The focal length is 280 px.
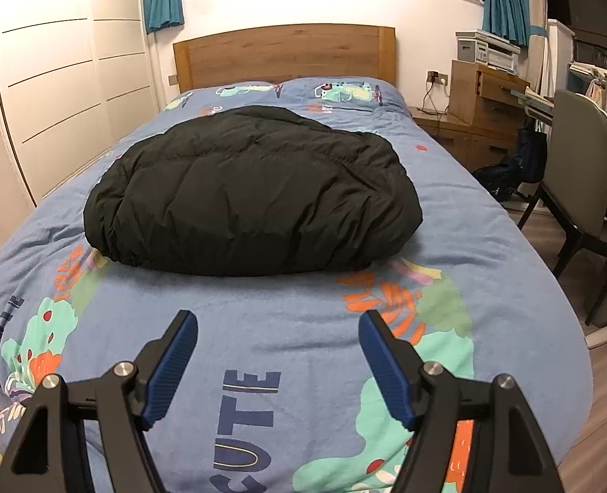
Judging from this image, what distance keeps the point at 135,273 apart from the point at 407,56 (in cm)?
203.3

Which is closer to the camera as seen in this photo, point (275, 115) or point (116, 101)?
point (275, 115)

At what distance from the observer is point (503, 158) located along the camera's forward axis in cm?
133.7

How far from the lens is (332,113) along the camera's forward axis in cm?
112.0

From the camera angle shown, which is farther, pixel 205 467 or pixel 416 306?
pixel 416 306

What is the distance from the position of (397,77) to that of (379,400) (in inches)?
78.89

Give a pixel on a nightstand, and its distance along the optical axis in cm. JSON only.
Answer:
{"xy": [474, 118], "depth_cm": 136.0}

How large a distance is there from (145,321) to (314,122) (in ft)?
1.415

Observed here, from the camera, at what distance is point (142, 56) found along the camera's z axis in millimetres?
1449

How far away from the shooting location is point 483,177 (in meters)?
1.409

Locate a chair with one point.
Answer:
(577, 190)

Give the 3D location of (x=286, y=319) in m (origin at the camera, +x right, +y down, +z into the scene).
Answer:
(-0.019, 0.087, 0.322)

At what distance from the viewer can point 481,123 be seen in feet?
4.476

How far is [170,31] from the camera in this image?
4.710 feet

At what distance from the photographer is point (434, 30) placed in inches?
51.69

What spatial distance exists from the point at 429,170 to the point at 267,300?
0.558 meters

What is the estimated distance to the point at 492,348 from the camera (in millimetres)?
262

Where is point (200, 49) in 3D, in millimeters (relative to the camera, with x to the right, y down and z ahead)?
(-713, -1423, 1506)

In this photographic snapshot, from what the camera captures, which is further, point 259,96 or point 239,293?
point 259,96
